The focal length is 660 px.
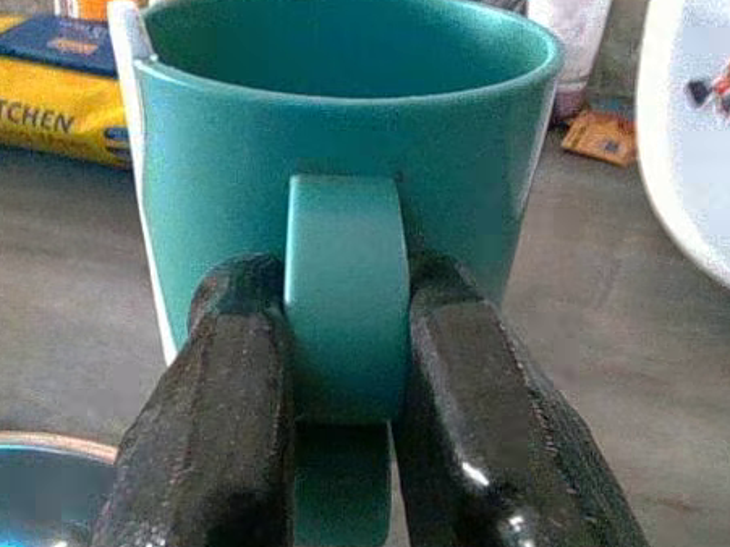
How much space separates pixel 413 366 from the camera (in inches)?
2.91

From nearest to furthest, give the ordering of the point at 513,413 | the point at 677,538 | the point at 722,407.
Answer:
the point at 513,413 → the point at 677,538 → the point at 722,407

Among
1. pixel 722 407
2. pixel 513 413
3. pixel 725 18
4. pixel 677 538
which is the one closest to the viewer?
pixel 513 413

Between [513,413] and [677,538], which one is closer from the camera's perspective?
[513,413]

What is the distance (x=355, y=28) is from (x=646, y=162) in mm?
169

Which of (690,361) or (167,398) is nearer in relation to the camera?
(167,398)

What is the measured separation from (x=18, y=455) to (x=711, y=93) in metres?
0.284

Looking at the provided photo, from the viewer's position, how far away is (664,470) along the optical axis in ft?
0.704

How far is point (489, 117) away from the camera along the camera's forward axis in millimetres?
99

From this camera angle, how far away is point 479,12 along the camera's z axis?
156 millimetres

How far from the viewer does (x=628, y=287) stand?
30.5 centimetres

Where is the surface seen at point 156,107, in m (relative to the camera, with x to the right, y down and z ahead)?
(-0.034, -0.027, 0.103)

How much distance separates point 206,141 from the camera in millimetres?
98

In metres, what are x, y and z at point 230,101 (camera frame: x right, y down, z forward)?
(-0.019, -0.025, 0.092)

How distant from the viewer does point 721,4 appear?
0.943 feet

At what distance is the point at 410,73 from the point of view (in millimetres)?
171

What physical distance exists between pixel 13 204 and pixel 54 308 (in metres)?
0.099

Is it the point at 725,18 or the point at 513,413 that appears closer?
the point at 513,413

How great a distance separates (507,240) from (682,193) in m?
0.179

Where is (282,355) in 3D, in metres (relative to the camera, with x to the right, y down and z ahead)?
(-0.009, 0.009, 0.070)

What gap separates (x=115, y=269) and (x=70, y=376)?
70mm

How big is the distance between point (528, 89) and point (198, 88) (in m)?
0.051

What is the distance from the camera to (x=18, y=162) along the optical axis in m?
0.360
